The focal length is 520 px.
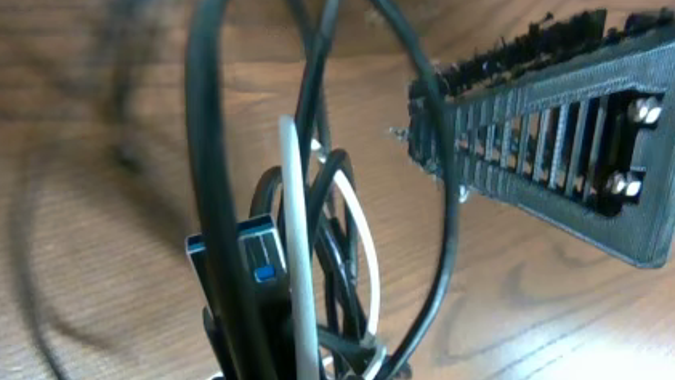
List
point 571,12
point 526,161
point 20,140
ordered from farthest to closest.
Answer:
point 571,12
point 20,140
point 526,161

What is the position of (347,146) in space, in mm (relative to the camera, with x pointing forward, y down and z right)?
(374, -30, 6)

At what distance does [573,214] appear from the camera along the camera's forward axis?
0.515 ft

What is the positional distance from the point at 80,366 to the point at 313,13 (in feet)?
0.898

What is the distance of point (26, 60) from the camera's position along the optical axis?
0.264m

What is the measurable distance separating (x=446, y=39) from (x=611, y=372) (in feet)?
1.147

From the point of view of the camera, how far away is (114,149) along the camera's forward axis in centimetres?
28.2

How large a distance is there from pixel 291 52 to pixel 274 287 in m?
0.295

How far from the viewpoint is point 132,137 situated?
288 mm

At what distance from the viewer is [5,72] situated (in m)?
0.257

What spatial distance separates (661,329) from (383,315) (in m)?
0.376

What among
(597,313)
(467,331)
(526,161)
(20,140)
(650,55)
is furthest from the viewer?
(597,313)

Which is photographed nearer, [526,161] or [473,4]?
[526,161]

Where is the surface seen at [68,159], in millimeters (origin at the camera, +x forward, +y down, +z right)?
(267, -16, -144)

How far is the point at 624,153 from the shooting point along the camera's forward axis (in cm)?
14.9

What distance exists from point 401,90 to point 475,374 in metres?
0.228

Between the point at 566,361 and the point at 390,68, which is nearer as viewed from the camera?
the point at 390,68

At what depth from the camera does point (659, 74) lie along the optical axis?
0.455ft

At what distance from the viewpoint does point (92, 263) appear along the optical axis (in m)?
0.264

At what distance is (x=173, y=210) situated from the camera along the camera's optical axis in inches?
11.61

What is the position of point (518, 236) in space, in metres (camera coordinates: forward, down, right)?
(0.463, 0.041, 0.155)

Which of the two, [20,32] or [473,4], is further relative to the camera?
[473,4]

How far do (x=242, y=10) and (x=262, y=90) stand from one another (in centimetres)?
5.4
